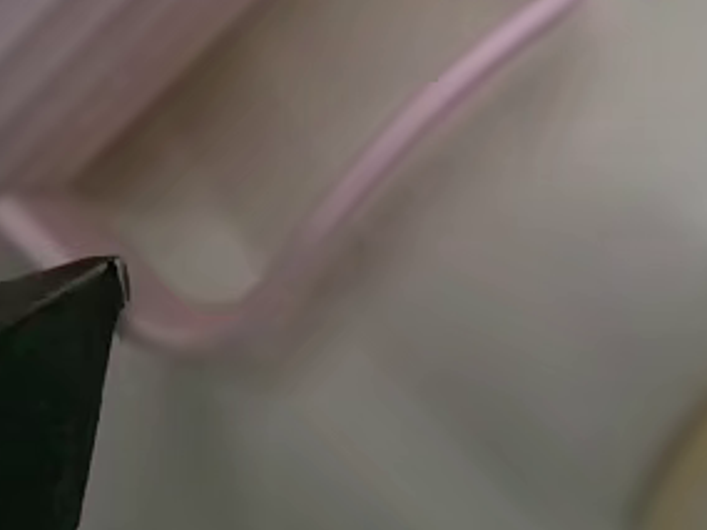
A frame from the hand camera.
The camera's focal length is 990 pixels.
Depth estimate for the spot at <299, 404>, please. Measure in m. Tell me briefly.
I'd say 0.137 m.
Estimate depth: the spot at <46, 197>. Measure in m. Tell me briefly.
0.125 m from the camera.
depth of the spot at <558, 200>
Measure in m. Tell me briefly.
I'd say 0.134 m.
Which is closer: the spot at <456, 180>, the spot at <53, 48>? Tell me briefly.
Going with the spot at <53, 48>.
